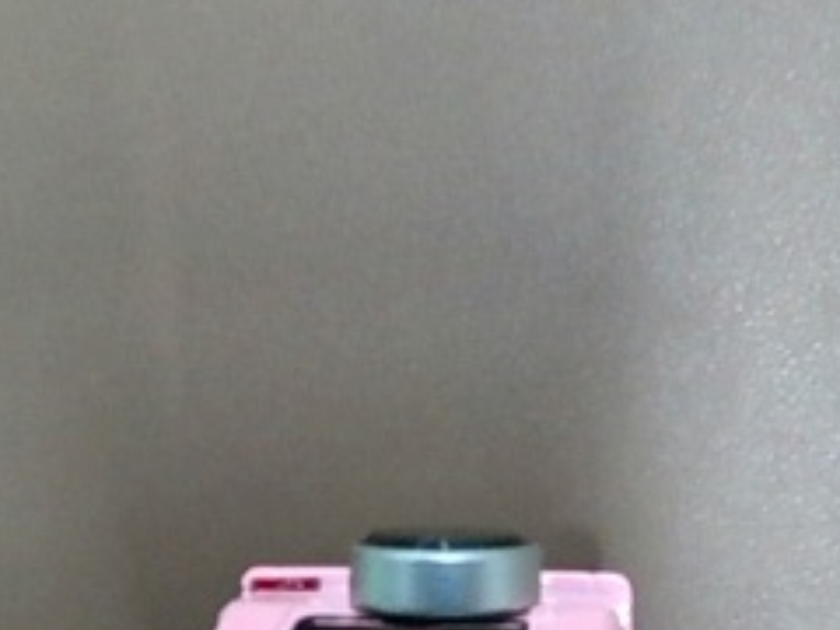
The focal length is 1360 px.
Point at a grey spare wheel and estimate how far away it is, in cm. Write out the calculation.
Position in the image: (453, 572)
Endpoints: (351, 579), (537, 579)
Apparent span = 537 - 351 = 186 px
True span ~ 1.9 cm
Depth = focal length * true span / apparent span = 1360 * 1.9 / 186 = 13.9 cm
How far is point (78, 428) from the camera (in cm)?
18.3
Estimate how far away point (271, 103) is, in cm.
17.9
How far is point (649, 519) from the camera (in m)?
0.18
